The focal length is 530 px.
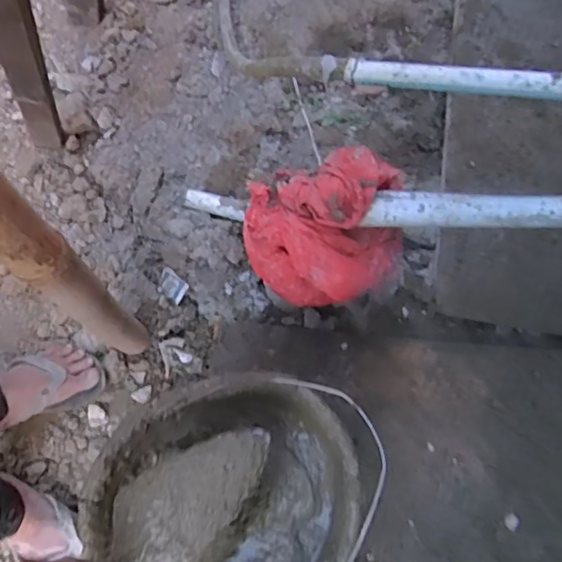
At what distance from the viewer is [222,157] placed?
0.97 m

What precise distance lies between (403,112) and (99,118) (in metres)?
0.57

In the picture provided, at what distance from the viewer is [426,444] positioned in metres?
0.73

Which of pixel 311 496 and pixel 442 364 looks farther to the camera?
pixel 442 364

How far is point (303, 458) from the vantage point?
2.085 feet

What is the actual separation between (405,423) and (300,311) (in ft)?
0.74

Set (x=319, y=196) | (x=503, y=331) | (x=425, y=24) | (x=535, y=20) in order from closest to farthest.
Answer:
(x=319, y=196) < (x=503, y=331) < (x=535, y=20) < (x=425, y=24)

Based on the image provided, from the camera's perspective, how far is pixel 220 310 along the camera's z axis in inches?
37.42

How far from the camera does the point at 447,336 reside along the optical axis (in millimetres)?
763

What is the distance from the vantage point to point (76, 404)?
2.918 ft

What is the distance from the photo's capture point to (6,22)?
2.268ft

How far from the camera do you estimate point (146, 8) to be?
3.601 ft

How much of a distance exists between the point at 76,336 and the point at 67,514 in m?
0.29

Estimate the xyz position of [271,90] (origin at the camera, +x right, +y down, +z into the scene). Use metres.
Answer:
(-0.016, -0.333, 0.934)

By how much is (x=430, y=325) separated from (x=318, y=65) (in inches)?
15.88

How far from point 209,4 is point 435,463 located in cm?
89.7

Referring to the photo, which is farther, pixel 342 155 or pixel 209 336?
pixel 209 336

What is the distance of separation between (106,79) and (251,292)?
1.773ft

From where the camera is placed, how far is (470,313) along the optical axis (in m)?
0.74

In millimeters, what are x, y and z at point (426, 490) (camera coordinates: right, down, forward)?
(195, 280, 716)

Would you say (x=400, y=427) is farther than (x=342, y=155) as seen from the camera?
Yes

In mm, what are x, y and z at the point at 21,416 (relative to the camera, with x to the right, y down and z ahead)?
(-416, 218, 856)

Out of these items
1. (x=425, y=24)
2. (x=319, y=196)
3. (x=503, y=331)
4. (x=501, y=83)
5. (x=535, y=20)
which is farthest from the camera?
(x=425, y=24)
